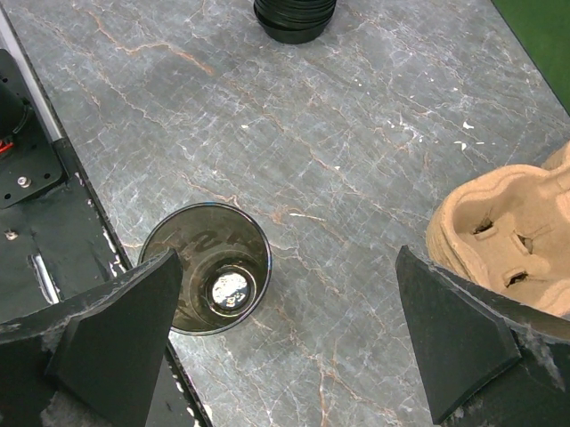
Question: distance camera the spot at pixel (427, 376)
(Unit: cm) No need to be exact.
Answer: 12 cm

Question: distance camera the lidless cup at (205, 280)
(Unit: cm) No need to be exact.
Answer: 34 cm

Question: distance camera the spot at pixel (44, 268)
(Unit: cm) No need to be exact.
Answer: 35 cm

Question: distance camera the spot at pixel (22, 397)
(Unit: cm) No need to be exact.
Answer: 6 cm

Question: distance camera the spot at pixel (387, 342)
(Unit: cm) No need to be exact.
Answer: 32 cm

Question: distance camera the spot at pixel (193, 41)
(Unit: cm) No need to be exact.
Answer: 45 cm

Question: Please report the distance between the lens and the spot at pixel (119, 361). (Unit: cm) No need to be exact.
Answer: 10 cm

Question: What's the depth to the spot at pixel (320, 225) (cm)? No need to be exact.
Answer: 36 cm

